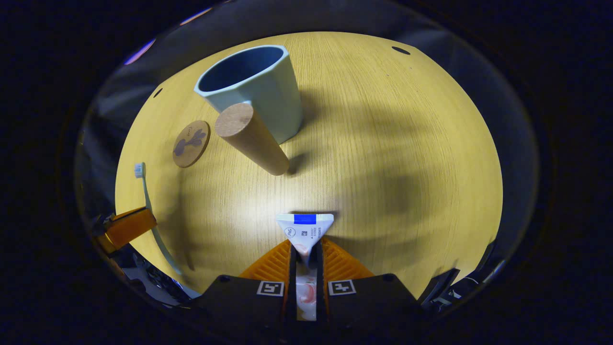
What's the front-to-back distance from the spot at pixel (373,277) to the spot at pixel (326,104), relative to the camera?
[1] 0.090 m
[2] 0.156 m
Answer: 1
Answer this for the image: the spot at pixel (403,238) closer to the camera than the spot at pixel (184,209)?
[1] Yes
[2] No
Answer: 1
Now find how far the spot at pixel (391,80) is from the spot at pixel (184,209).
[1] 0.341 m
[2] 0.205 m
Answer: 1
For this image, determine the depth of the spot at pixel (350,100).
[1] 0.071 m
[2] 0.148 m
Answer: 2
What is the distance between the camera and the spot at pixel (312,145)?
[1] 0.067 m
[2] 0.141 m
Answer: 2
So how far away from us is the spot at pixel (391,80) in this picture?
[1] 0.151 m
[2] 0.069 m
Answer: 1
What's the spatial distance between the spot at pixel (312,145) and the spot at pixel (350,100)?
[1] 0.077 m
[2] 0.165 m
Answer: 1
